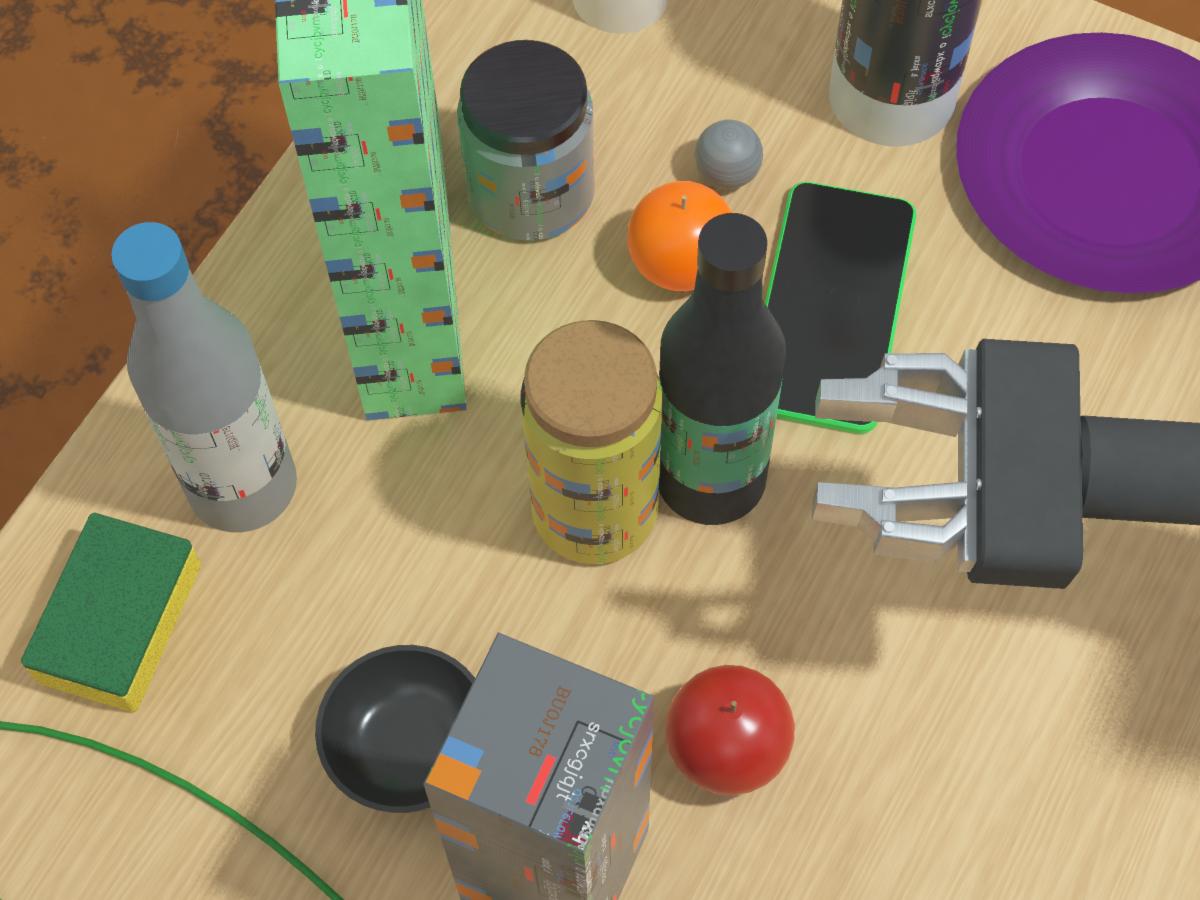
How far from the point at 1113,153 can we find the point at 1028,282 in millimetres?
103

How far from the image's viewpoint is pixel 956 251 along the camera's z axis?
1.098 metres

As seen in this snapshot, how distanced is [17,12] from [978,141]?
1.342 meters

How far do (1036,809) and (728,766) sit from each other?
0.533 feet

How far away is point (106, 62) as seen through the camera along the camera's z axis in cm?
207.0

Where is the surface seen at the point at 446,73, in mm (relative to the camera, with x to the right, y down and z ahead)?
(-93, -228, 1160)

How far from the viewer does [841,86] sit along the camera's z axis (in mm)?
1116

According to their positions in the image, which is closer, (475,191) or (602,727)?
(602,727)

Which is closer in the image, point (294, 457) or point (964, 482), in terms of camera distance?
point (964, 482)

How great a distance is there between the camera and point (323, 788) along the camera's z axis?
0.961m

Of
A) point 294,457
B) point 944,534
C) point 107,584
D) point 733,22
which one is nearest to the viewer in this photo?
point 944,534

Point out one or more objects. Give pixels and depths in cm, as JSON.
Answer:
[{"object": "bottle", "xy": [202, 388], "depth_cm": 89.3}, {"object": "ball", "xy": [728, 154], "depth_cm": 108.7}]

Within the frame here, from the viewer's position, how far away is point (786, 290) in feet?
3.538

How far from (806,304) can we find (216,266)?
0.338 metres

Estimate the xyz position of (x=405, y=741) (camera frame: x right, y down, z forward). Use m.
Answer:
(-0.098, 0.147, 0.967)

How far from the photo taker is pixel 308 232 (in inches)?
43.68

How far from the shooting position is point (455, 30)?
1174mm

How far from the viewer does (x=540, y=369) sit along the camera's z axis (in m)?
0.895
